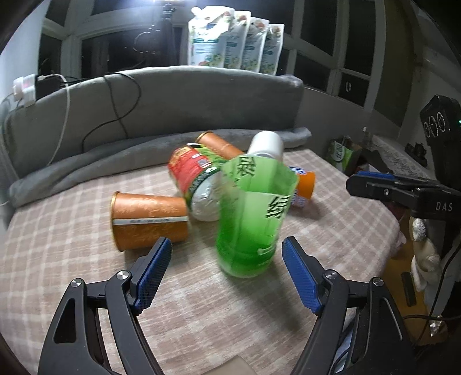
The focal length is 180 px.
(1) For a 0.07 m opening, is the green cup seen at (253, 231) narrow enough? Answer yes or no.
Solution: Yes.
(2) Camera distance of the white cup seen at (266, 143) in metres? No need to be exact.
Solution: 0.31 m.
(3) From where this photo was taken, how far away is the green cup seen at (253, 231) in metres? No need to be exact.
Solution: 0.13 m.
